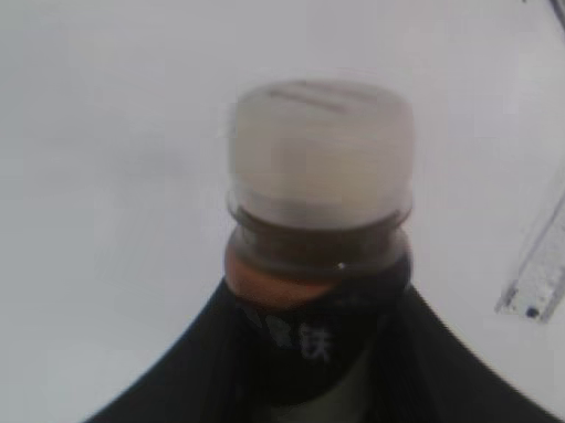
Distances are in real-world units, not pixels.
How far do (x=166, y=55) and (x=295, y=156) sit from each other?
66mm

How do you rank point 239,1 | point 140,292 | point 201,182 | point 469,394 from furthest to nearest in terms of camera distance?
point 140,292
point 201,182
point 239,1
point 469,394

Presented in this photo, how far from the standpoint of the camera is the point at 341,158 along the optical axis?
232mm

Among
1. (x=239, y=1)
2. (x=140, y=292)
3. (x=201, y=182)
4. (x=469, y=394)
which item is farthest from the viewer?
(x=140, y=292)

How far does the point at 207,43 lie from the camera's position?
0.711 feet

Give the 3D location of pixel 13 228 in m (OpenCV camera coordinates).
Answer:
(-0.118, 0.007, 0.247)

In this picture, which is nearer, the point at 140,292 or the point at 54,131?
the point at 54,131

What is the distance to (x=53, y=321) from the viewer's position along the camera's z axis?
0.268 meters

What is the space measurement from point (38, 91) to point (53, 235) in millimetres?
65

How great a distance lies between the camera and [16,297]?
262 millimetres

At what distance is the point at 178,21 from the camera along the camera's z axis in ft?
0.698

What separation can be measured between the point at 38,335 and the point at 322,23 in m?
0.196

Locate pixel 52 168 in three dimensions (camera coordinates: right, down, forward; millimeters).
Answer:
(-97, -19, 237)

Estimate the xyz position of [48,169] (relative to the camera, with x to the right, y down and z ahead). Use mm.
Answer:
(-99, -18, 237)

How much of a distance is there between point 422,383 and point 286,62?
0.546 ft

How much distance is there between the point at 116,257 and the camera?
0.838ft

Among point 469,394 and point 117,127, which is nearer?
point 469,394

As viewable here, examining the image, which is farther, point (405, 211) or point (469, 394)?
point (405, 211)

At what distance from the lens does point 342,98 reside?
227mm

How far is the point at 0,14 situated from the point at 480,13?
7.42 inches

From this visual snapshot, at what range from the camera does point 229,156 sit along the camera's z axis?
237 millimetres

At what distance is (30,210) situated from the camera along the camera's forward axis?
0.244 metres

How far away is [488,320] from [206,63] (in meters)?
0.189
